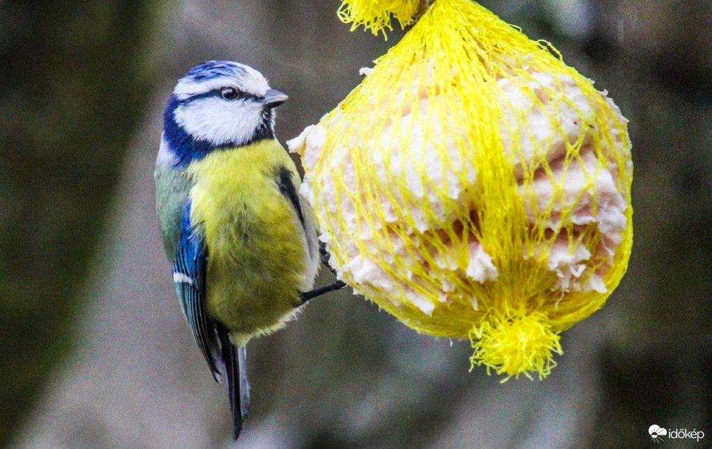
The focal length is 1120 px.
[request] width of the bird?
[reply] 4.7 cm.
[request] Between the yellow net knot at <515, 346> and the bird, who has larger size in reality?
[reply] The bird.
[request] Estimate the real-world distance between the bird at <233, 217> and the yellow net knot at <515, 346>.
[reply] 10.9 cm.
